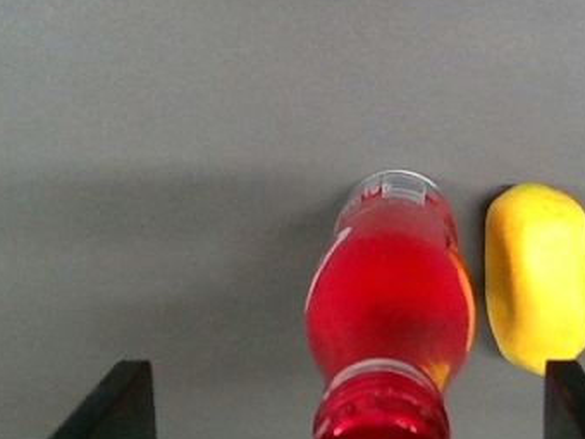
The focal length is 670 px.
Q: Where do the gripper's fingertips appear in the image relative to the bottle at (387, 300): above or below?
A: In the image, the gripper's fingertips are below the bottle at (387, 300).
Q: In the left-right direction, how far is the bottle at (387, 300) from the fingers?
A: Approximately 11 mm to the right.
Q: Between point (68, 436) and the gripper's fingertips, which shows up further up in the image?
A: In the image, the gripper's fingertips appear further up.
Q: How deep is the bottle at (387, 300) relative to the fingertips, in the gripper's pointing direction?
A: Around 16 mm forward.
